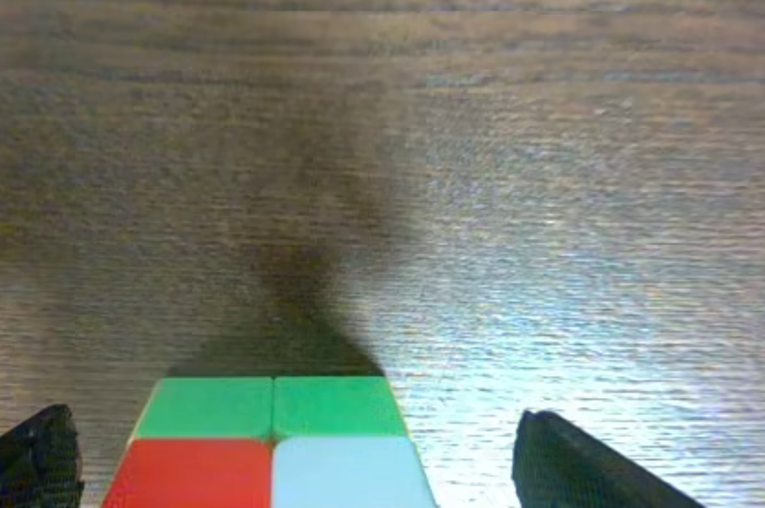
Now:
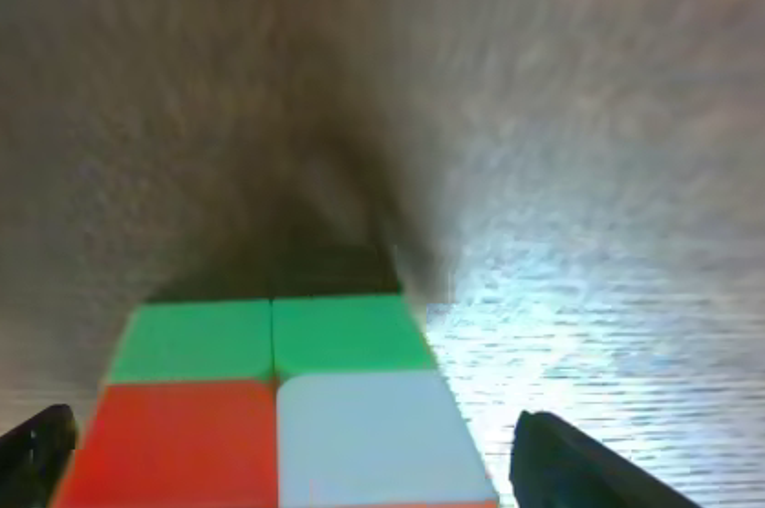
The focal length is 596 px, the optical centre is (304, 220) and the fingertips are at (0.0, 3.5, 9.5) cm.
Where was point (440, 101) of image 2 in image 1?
[433, 221]
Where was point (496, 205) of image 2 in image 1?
[486, 306]
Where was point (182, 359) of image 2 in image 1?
[203, 421]
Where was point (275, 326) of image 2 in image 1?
[275, 399]
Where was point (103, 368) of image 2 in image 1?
[131, 423]
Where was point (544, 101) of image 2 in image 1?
[520, 223]
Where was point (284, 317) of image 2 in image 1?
[283, 392]
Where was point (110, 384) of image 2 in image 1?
[137, 438]
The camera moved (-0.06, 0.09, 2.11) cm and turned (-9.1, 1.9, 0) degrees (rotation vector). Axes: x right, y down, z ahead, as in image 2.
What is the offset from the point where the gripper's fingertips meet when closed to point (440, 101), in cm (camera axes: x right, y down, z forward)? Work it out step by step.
Match in image 1: (433, 221)
Lens distortion: small
With the camera's turn undone = (433, 221) rotated by (9.1, -1.9, 0) degrees = (414, 126)
Disparity in x = 414 - 440 = -26 px
Pixels from centre = 414 - 304 = 110 px
Depth = (focal length * move right - pixels from centre * move ahead) / disparity = (596 * (-0.06) - 110 * 2.11) / (-26) = (-35.76 - 232.1) / (-26) = -267.86 / (-26) = 10.3 cm
Right of the camera = (x - centre x) * depth / focal length = (440 - 304) * 10.3 / 596 = 2.4 cm
Down from the camera = (y - centre y) * depth / focal length = (101 - 220) * 10.3 / 596 = -2.1 cm
From the fingertips = (right, down, depth) - fingertips = (2.4, -2.1, 10.3) - (0.0, 3.5, 9.5) = (2.4, -5.6, 0.8) cm
If I closed now, would that point be between the fingertips? no
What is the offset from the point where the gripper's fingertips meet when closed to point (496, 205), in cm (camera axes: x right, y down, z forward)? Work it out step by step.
Match in image 1: (486, 306)
Lens distortion: small
With the camera's turn undone = (486, 306) rotated by (9.1, -1.9, 0) degrees = (463, 210)
Disparity in x = 463 - 496 = -33 px
Pixels from centre = 463 - 304 = 159 px
Depth = (focal length * move right - pixels from centre * move ahead) / disparity = (596 * (-0.06) - 159 * 2.11) / (-33) = (-35.76 - 335.49) / (-33) = -371.25 / (-33) = 11.2 cm
Right of the camera = (x - centre x) * depth / focal length = (496 - 304) * 11.2 / 596 = 3.6 cm
Down from the camera = (y - centre y) * depth / focal length = (205 - 220) * 11.2 / 596 = -0.3 cm
From the fingertips = (right, down, depth) - fingertips = (3.6, -0.3, 11.2) - (0.0, 3.5, 9.5) = (3.6, -3.8, 1.7) cm
If I closed now, would that point be between the fingertips? no
